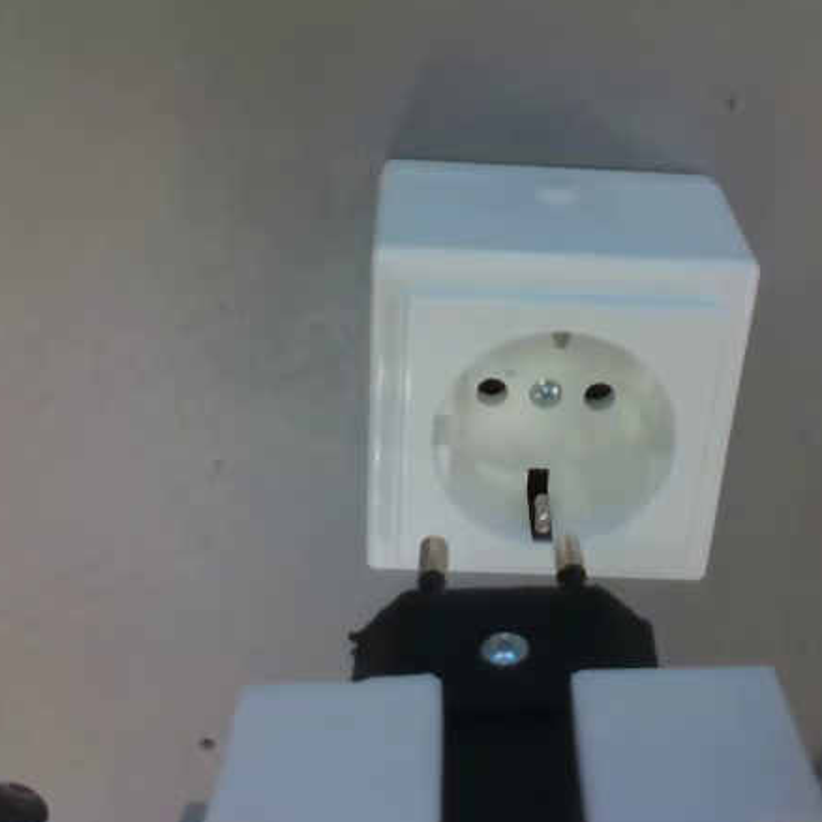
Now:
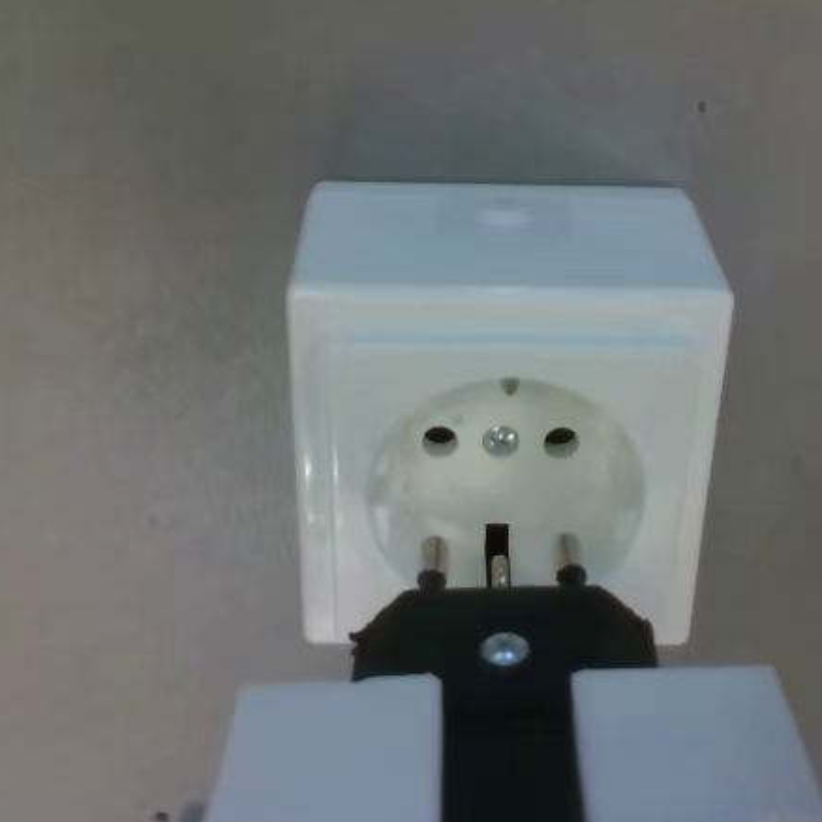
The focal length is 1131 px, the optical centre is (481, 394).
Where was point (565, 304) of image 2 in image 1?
[613, 270]
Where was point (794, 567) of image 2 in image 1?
[800, 525]
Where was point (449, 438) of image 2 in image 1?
[500, 389]
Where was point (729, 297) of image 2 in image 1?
[754, 267]
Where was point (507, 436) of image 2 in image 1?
[552, 389]
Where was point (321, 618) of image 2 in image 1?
[384, 548]
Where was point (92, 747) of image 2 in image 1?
[154, 672]
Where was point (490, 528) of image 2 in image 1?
[532, 472]
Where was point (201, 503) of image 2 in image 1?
[266, 449]
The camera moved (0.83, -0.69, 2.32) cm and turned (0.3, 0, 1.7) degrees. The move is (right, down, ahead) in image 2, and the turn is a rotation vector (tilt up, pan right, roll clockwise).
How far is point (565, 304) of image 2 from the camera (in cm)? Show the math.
Same point in image 1: (613, 270)
Lens distortion: small
Corrected for the turn = (613, 270) rotated by (-0.3, 0, -1.7) degrees = (609, 272)
Shift in x = 609 - 565 = 44 px
Pixels from centre = 609 - 481 = 128 px
Depth = (focal length * move right - pixels from centre * move ahead) / shift = (1131 * 0.83 - 128 * 2.32) / 44 = (938.73 - 296.96) / 44 = 641.77 / 44 = 14.6 cm
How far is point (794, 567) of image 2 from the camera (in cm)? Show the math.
Same point in image 1: (800, 525)
Lens distortion: small
Corrected for the turn = (800, 525) rotated by (-0.3, 0, -1.7) degrees = (804, 521)
Shift in y = 521 - 567 = -46 px
Pixels from centre = 521 - 394 = 127 px
Depth = (focal length * move down - pixels from centre * move ahead) / shift = (1131 * (-0.69) - 127 * 2.32) / (-46) = (-780.39 - 294.64) / (-46) = -1075.03 / (-46) = 23.4 cm
